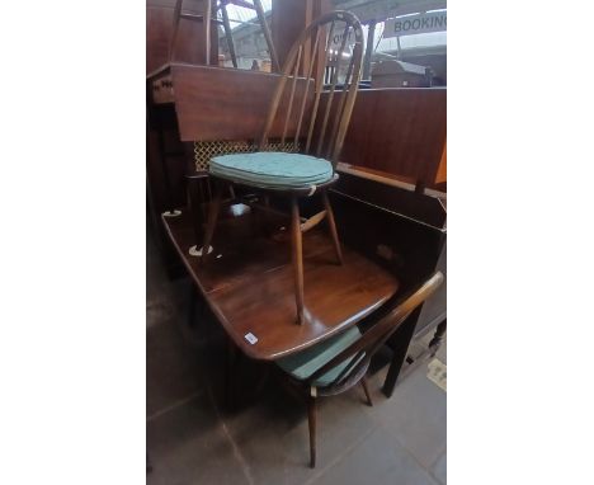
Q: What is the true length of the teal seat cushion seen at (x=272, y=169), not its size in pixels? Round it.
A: Approx. 35 centimeters
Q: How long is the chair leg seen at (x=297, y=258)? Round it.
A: Approx. 36 centimeters
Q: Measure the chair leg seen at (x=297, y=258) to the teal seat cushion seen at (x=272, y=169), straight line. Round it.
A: Approx. 26 centimeters
